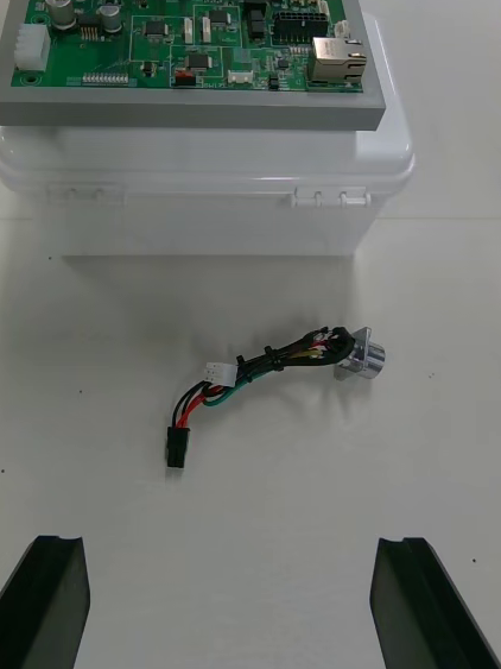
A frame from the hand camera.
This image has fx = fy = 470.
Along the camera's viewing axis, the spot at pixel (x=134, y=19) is 238 millimeters out.
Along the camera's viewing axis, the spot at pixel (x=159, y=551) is 285 millimeters out.
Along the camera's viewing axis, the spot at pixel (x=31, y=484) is 290 millimeters out.
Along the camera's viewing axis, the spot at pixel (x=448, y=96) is 476 millimeters out.
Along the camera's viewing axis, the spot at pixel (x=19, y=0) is 233 millimeters out.
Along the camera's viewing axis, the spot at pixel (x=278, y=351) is 313 millimeters out.
